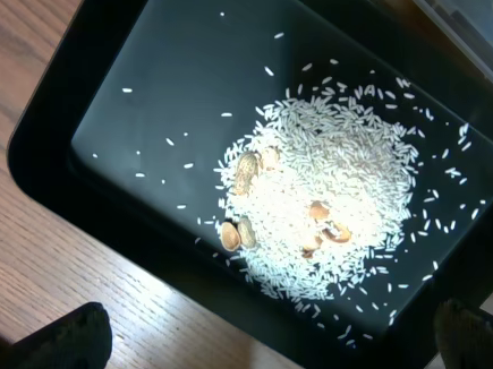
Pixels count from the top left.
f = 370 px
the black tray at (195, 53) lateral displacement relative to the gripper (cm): 4.5 left
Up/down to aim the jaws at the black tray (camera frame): up
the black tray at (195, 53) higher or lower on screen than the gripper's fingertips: higher
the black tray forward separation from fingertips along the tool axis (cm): 16.7
